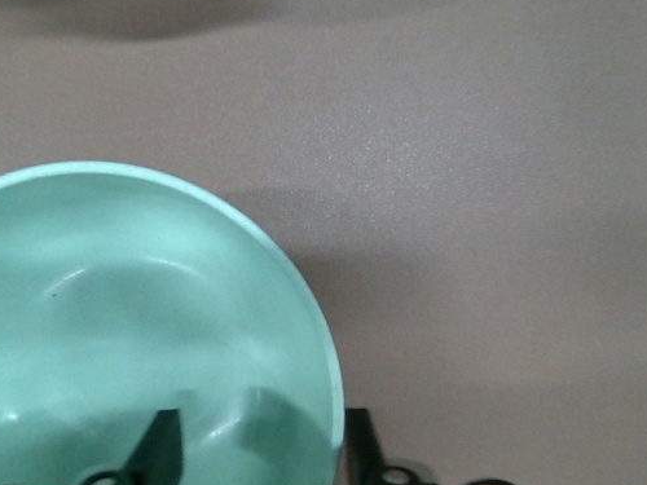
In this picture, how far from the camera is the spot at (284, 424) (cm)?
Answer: 17.5
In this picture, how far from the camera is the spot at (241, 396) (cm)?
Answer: 18.3
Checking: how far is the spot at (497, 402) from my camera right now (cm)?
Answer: 18.5
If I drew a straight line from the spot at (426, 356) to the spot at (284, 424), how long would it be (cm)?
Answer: 5.7
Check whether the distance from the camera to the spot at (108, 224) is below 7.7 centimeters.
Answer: no
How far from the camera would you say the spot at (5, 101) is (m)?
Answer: 0.171
